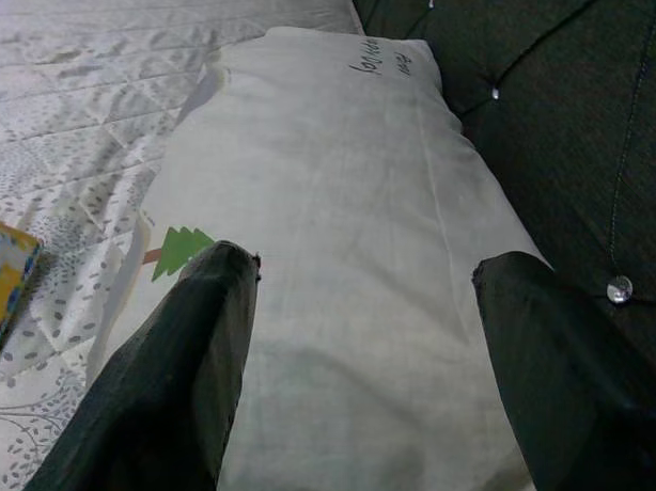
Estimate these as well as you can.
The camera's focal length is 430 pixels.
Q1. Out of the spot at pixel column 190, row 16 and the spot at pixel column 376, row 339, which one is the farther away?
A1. the spot at pixel column 190, row 16

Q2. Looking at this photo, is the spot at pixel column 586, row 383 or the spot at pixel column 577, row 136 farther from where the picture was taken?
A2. the spot at pixel column 577, row 136

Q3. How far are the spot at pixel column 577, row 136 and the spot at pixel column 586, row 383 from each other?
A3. 32.1 cm

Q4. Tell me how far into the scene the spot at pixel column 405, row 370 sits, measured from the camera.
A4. 22.1 cm

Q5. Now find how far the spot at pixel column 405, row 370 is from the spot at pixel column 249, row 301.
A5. 14.6 cm

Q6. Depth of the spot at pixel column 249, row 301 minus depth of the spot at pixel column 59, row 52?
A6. -59.8 cm

